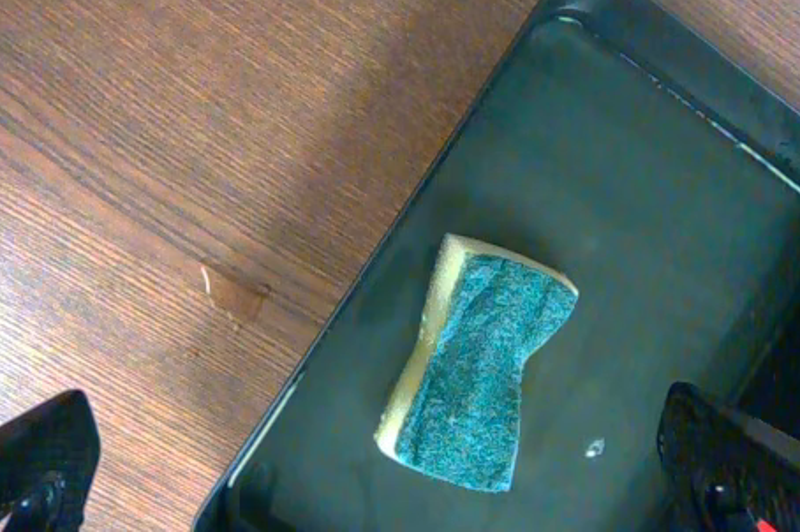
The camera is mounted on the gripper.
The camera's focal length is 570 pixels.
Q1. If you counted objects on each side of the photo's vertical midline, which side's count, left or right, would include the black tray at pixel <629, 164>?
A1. right

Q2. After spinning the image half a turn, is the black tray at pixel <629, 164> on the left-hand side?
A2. yes

